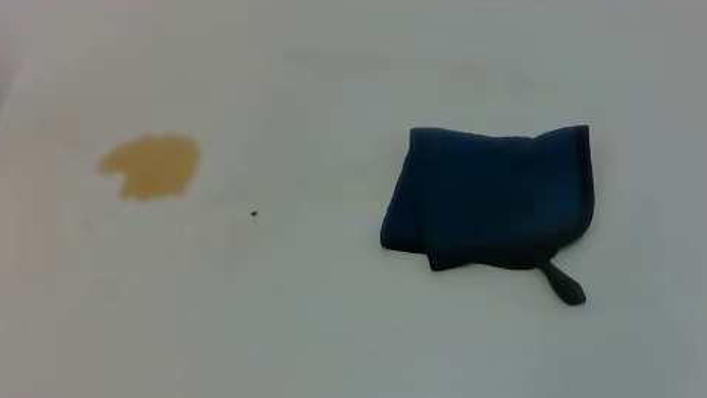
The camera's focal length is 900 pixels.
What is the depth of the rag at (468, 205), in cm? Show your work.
Physical size ~ 13.0 cm
Opposite edges: (391, 198), (593, 217)
Size in pixels = sqrt((593 - 391)**2 + (217 - 198)**2) = 203 px
Distance = focal length * physical size / size in pixels = 900 * 13.0 / 203 = 57.6 cm
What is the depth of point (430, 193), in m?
0.581
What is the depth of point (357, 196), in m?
0.612
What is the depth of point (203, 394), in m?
0.535
